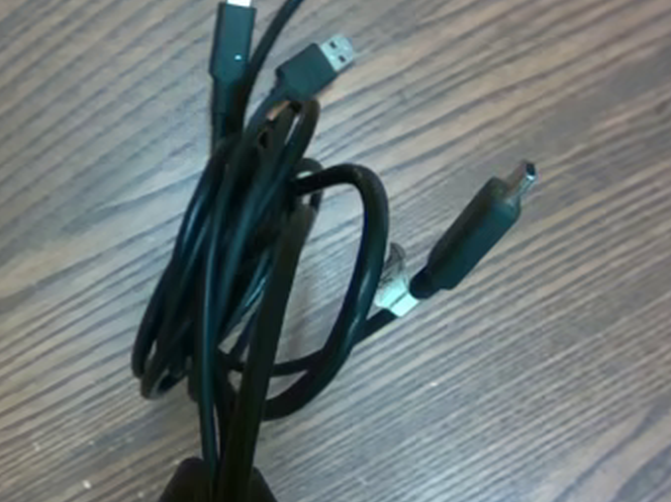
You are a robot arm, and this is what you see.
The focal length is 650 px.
the spot at pixel (x=470, y=441) distance to camera:
0.238 m
estimated 3D distance, the spot at pixel (x=630, y=469) to the spot at pixel (x=151, y=72):
0.226 m
3D dist the spot at pixel (x=440, y=240) to the spot at pixel (x=648, y=475):
0.116 m
additional distance the spot at pixel (x=608, y=208) beyond the spot at pixel (x=440, y=240):
0.034 m
distance from camera to the spot at pixel (x=648, y=475):
0.246 m
camera range to the spot at pixel (x=151, y=72):
0.236 m
camera depth of the spot at pixel (x=630, y=469):
0.246 m
